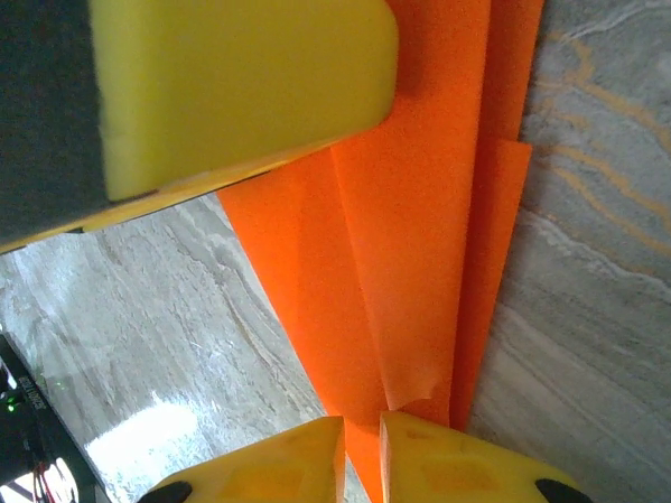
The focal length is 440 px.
pre-approach TCP alignment for the folded layers at (413,247) (centimetres; use signs: + is left and up)	-0.9, 4.2
